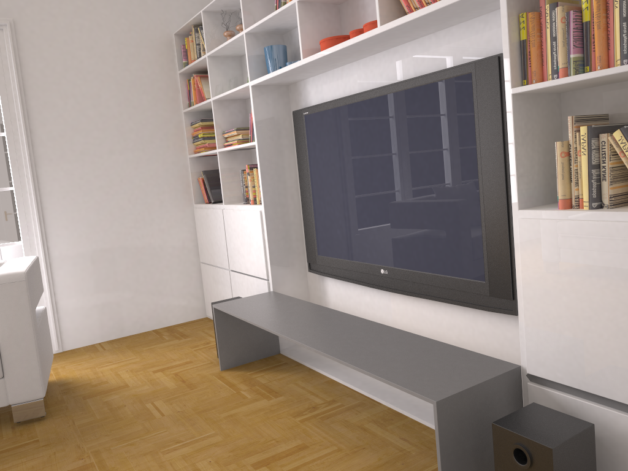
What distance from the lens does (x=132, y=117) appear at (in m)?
4.47

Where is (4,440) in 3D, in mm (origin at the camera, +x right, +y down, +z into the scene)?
(-1595, 1113, 2803)

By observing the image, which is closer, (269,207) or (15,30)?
(269,207)

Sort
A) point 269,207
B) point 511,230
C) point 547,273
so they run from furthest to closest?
point 269,207
point 511,230
point 547,273

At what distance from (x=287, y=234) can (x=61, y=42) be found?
233 centimetres

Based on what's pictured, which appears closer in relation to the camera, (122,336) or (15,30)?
(15,30)

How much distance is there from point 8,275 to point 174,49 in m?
2.52

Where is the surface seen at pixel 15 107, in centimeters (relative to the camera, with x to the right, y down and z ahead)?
(-220, -86, 400)

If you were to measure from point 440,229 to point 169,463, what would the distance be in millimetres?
1620

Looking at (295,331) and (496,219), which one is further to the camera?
(295,331)

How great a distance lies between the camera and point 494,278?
2325 millimetres

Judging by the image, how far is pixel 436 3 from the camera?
6.98 feet

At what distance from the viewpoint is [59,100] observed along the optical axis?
4176 millimetres

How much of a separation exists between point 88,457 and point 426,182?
2.05 m

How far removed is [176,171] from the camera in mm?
4684

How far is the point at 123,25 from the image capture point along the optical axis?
4406 millimetres

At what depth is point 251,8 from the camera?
11.6 ft

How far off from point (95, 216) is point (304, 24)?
241cm

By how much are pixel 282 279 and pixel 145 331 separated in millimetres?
1577

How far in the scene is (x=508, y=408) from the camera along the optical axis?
6.54 feet

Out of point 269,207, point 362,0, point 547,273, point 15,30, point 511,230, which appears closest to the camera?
point 547,273

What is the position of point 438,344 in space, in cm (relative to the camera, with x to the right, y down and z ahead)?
(54, 52, 234)

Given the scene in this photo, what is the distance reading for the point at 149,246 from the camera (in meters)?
4.58
